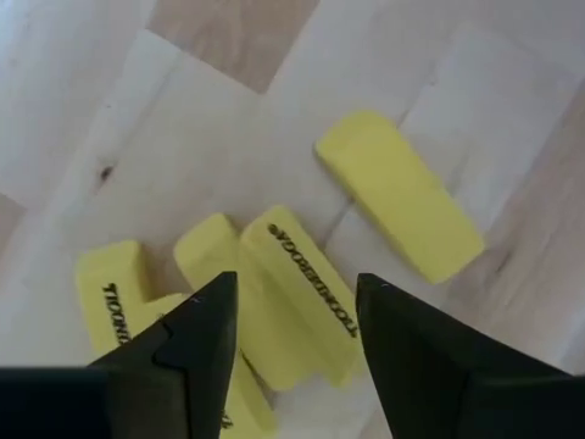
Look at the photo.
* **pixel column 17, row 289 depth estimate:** 13 cm
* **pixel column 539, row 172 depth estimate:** 14 cm
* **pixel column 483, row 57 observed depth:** 14 cm
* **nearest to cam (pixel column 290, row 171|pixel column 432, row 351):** Pixel column 432, row 351
